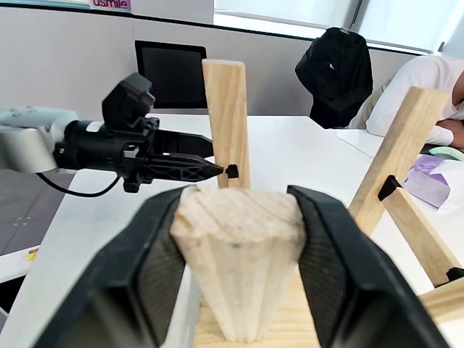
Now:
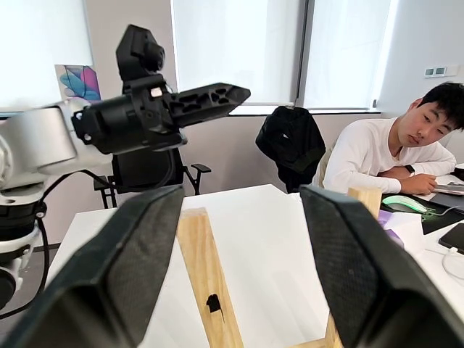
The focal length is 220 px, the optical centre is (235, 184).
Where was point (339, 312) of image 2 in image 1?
on the gripper
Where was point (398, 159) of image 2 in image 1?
[457, 109]
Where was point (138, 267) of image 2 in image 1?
on the gripper
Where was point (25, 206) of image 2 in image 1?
moved
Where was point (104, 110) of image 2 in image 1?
moved
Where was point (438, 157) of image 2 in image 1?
out of view
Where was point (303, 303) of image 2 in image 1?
hidden
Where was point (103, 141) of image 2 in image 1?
moved
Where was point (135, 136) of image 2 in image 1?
moved
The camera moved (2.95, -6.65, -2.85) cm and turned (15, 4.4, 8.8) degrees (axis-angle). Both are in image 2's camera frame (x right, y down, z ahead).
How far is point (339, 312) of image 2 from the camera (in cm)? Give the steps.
Match in image 1: it moves with the camera, so can't triangulate
Estimated depth ≈ 6.9 cm
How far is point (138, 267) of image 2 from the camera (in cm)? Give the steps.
Match in image 1: it moves with the camera, so can't triangulate
Estimated depth ≈ 6.5 cm
